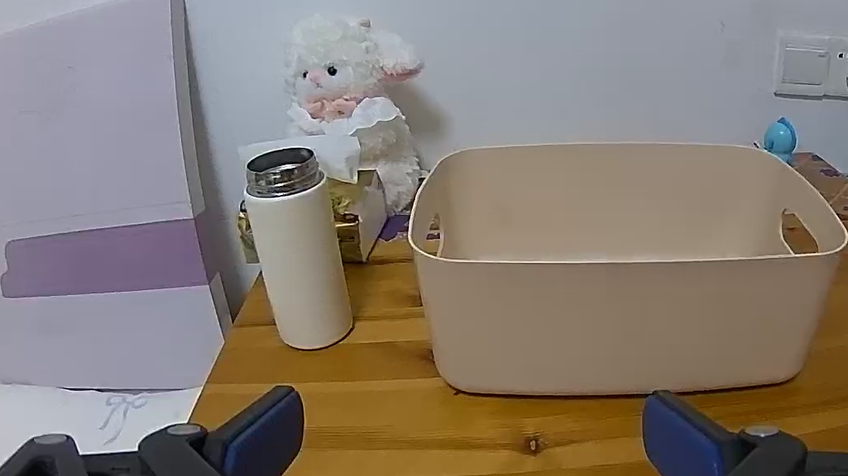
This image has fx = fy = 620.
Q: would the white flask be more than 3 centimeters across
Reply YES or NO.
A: YES.
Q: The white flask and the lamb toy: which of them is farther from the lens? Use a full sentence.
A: Looking at the white flask and the lamb toy, the one further back is the lamb toy.
